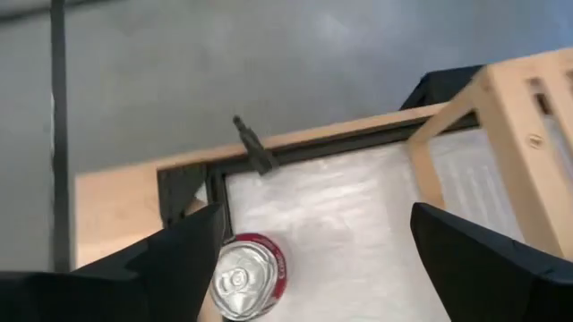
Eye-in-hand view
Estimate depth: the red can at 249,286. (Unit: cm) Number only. 24.2
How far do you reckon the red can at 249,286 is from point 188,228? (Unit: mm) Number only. 181
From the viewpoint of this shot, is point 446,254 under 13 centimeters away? Yes.
